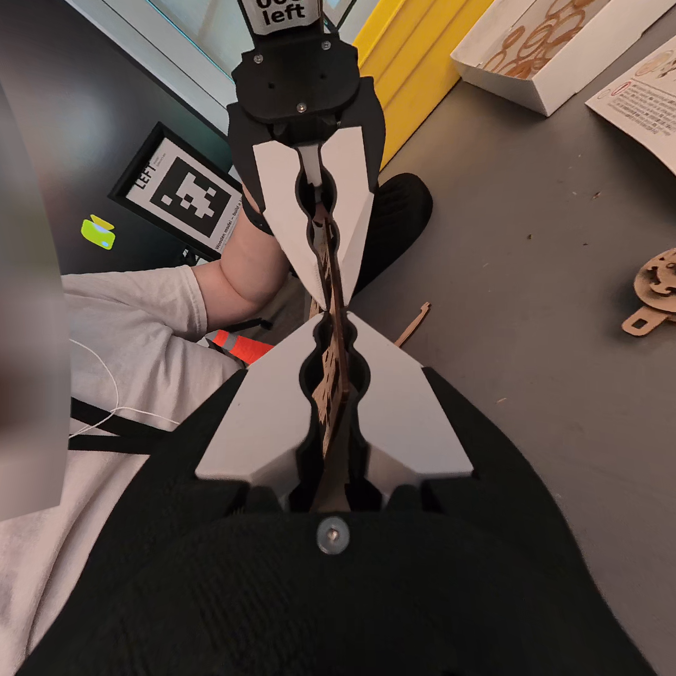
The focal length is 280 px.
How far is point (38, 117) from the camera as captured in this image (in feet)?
3.59

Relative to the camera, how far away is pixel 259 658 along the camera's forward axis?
0.04 meters

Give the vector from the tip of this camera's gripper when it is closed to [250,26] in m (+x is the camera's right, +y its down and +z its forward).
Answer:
(-0.047, -0.160, 0.005)

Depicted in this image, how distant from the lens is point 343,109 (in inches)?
6.41

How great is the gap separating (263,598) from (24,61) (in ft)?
5.74

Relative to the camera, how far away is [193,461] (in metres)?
0.07

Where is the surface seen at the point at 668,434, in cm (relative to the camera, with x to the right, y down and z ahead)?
(12.5, 3.6, 10.7)

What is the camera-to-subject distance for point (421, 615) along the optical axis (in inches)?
1.63

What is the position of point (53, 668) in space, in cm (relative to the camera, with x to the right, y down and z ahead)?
(-4.0, 4.6, 4.0)

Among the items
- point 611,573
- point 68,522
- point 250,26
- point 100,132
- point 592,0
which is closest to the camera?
point 611,573

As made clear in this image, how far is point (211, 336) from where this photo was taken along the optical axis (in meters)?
1.83

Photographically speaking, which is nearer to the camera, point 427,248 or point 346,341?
point 346,341

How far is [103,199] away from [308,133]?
5.456ft

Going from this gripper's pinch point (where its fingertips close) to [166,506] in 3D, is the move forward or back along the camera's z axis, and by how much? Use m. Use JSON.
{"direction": "back", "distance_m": 0.095}

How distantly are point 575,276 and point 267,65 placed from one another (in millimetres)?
211

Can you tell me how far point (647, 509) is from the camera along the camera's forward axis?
103 mm

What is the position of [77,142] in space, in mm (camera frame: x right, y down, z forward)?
(-1060, -799, 1156)

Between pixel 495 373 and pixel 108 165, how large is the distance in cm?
169.4

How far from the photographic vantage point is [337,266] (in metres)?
0.15

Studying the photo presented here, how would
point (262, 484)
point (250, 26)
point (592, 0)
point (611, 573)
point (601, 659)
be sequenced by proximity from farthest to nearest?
point (592, 0)
point (250, 26)
point (611, 573)
point (262, 484)
point (601, 659)

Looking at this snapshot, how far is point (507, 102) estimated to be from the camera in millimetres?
263

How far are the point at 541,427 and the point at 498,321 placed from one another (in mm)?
67

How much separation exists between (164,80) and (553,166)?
2677 mm

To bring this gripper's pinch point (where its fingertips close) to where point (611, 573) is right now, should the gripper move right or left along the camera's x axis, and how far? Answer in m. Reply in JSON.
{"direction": "right", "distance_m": 0.101}

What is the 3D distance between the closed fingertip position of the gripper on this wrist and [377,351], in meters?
0.06

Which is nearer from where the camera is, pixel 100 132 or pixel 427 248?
pixel 427 248

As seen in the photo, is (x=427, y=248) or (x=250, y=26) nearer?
(x=250, y=26)
